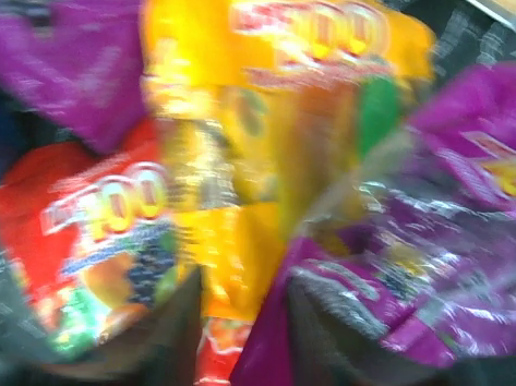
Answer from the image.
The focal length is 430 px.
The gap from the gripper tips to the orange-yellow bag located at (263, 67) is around 10.0 cm.
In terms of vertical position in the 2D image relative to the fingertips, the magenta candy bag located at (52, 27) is further up.
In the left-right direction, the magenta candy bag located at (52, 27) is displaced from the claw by 9.1 cm left.
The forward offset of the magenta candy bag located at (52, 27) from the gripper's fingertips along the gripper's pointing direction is 12.2 cm.
